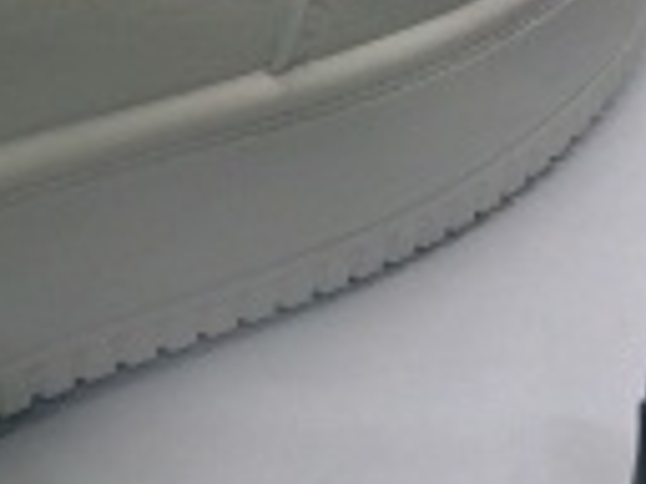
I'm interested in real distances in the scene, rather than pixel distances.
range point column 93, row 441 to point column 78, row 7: 1.9 inches.
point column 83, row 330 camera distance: 4.5 inches.
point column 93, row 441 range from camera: 4.6 inches.
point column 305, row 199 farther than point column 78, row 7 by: 1.2 inches.
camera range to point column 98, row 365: 4.6 inches.
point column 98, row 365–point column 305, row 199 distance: 1.2 inches.
